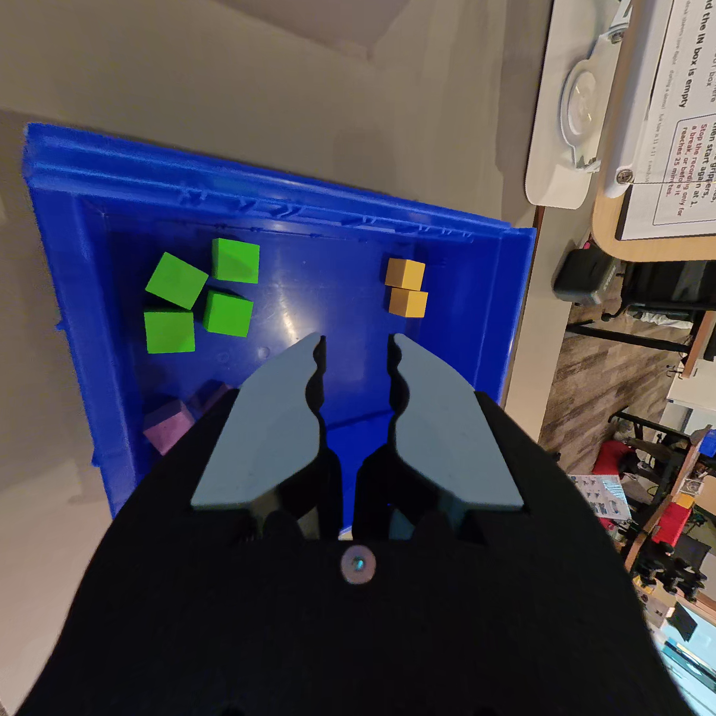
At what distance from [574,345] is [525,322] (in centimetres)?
238.7

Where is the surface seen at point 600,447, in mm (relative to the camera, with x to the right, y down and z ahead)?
(2966, 1090, 3668)

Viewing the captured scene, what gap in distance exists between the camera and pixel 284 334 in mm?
250

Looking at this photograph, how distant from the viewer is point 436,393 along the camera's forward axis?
3.68 inches

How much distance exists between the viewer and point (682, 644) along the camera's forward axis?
3.997m

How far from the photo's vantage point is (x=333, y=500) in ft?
0.738

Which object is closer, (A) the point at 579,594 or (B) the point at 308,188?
(A) the point at 579,594

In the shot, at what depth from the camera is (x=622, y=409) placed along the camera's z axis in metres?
3.746

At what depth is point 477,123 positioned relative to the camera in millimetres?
303

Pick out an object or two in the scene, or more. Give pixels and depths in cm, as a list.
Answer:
- beige tabletop [271,97]: 20.0 cm
- printed sheet [674,128]: 25.8 cm

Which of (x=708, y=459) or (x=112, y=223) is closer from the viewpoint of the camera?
(x=112, y=223)

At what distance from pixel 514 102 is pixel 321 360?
0.389 meters

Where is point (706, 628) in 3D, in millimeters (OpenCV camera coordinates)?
(4704, 3647, 4055)

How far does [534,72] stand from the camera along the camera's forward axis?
1.073ft

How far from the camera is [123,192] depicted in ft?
0.418

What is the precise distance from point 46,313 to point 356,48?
0.272m

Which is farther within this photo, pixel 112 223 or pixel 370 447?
pixel 370 447

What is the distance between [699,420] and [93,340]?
292.64 inches
